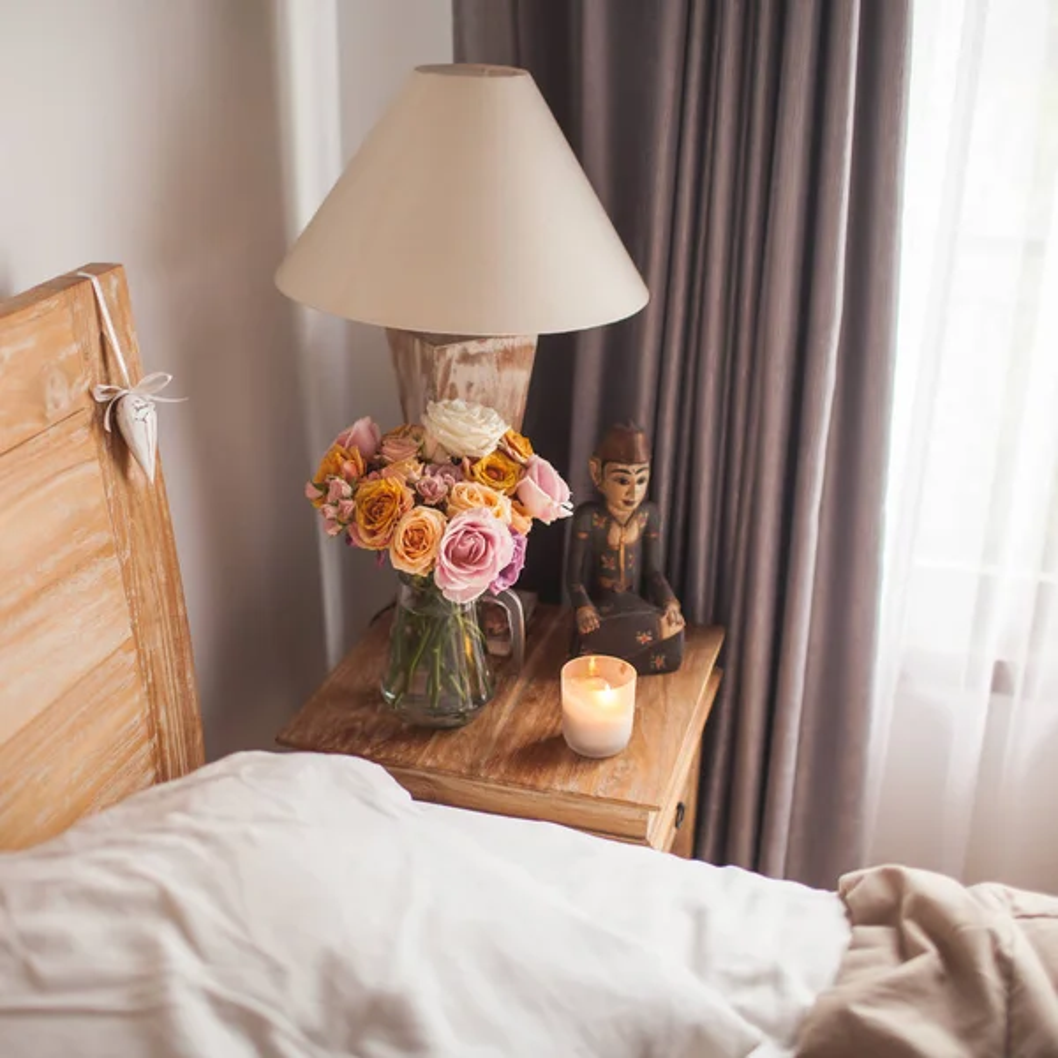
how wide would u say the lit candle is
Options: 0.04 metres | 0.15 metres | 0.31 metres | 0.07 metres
0.07 metres
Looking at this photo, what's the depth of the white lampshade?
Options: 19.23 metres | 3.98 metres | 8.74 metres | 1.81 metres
1.81 metres
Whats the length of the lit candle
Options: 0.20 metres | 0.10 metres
0.10 metres
